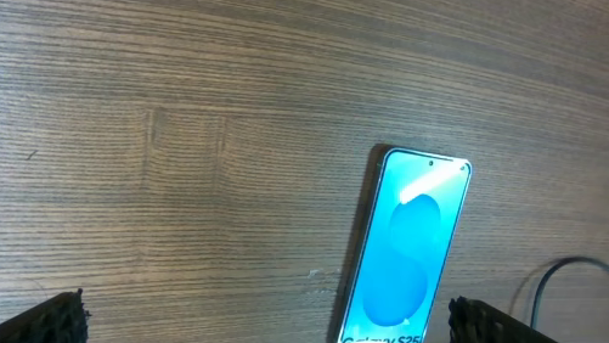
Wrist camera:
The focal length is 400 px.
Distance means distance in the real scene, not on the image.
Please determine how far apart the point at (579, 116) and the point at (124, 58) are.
about 32.5cm
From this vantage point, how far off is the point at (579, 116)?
about 31.6cm
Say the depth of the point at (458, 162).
about 26.5cm
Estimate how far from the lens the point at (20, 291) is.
about 18.2cm
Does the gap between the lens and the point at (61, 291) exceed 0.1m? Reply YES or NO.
YES
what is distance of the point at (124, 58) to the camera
about 18.1cm
